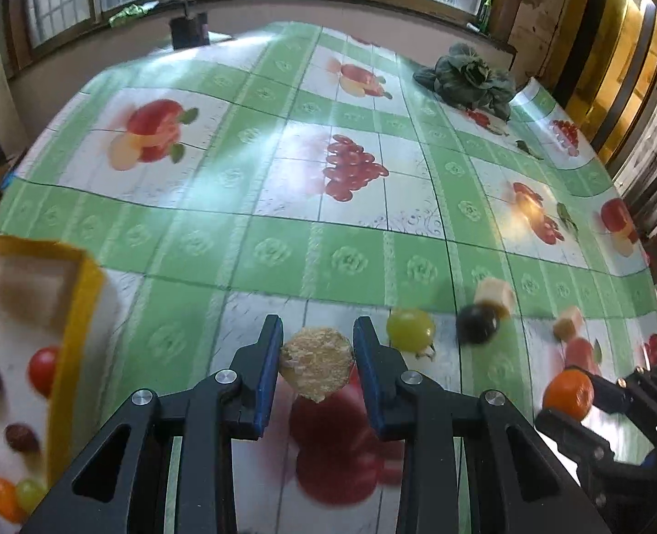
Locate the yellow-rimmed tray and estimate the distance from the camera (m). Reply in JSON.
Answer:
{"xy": [75, 306], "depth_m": 0.095}

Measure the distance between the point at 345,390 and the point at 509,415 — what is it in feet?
0.300

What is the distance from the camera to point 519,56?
0.841 meters

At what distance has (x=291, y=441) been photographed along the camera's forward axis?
4.71 inches

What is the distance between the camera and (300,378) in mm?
107

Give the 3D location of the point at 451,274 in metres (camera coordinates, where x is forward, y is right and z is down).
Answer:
(0.186, 0.086, 0.006)

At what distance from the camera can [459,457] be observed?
0.384ft

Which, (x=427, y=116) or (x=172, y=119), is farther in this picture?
(x=427, y=116)

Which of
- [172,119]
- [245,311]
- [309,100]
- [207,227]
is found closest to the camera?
[245,311]

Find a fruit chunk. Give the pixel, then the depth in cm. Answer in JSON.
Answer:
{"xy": [315, 365], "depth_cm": 10.9}

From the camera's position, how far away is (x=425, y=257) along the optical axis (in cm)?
19.0

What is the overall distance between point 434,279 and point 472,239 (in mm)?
60

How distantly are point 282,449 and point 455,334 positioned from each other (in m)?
0.120

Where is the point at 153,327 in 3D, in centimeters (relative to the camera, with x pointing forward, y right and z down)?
(14.0, -10.2, 3.7)

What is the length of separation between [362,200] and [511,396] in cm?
17.9

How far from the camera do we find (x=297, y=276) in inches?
6.71

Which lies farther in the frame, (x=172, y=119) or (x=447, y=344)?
(x=172, y=119)

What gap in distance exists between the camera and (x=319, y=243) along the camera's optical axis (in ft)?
0.607

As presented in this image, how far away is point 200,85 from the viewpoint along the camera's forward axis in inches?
9.16
